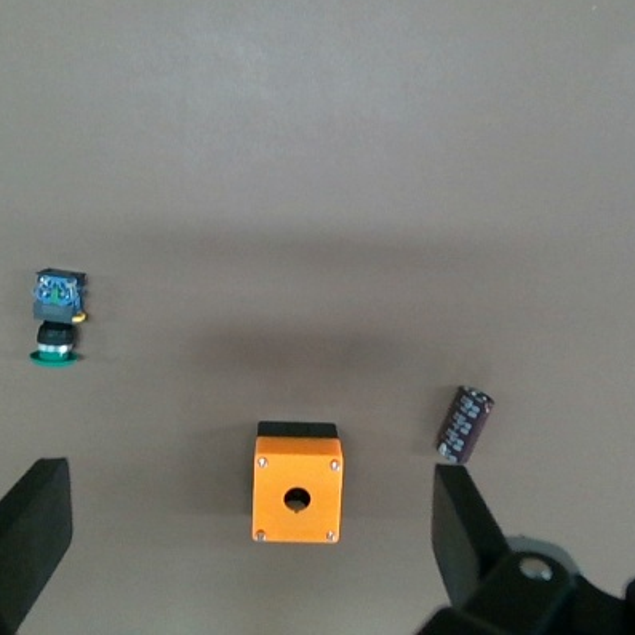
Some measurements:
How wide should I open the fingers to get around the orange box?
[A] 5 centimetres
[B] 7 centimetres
B

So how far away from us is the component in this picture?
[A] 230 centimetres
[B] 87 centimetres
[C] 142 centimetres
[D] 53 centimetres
D

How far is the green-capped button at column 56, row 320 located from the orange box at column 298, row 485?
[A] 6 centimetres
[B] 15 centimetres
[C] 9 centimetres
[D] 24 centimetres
D

